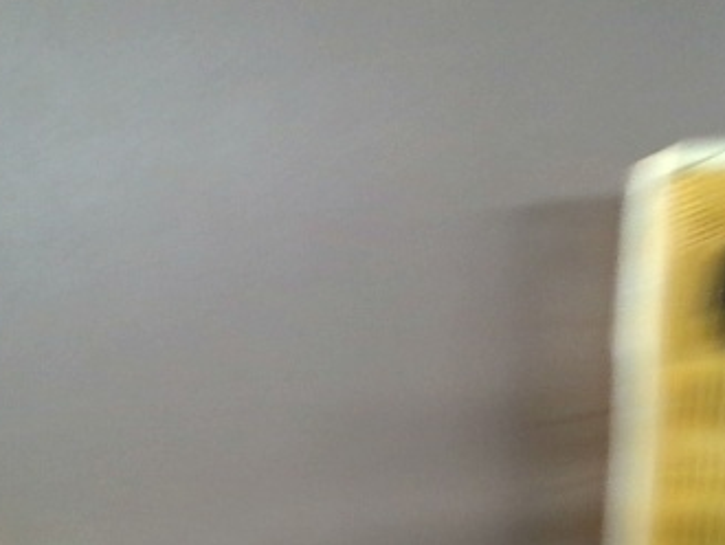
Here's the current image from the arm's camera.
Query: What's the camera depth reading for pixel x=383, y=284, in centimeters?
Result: 37.5 centimetres from the camera.
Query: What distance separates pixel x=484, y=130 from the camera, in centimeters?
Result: The depth is 37.2 centimetres.
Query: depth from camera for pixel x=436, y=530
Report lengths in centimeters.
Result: Estimated at 38.3 centimetres.
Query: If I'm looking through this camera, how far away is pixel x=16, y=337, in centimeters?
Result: About 38.7 centimetres.
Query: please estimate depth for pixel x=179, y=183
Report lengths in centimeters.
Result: 37.8 centimetres, roughly.
